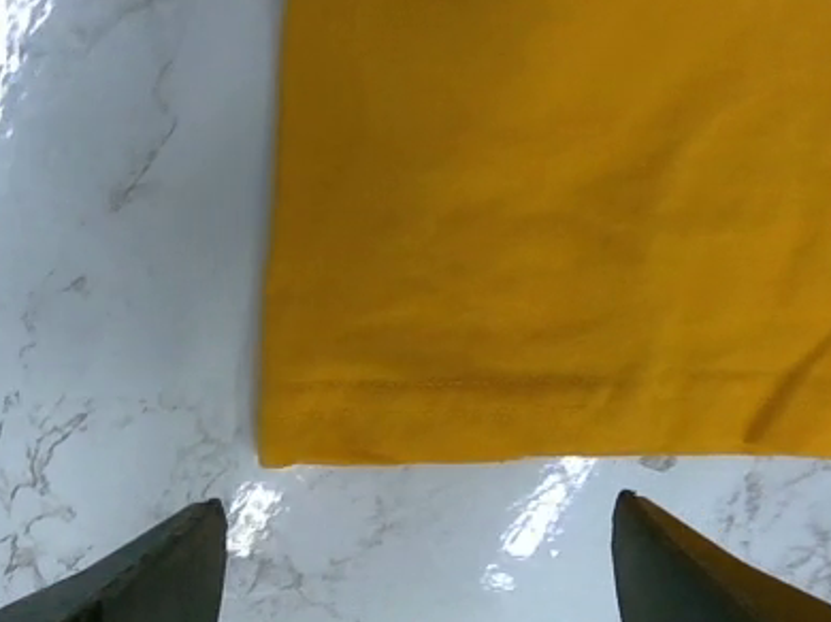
1. How far do the arm's fingertips sit from the cloth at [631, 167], in inches?
The cloth is 3.6 inches away.
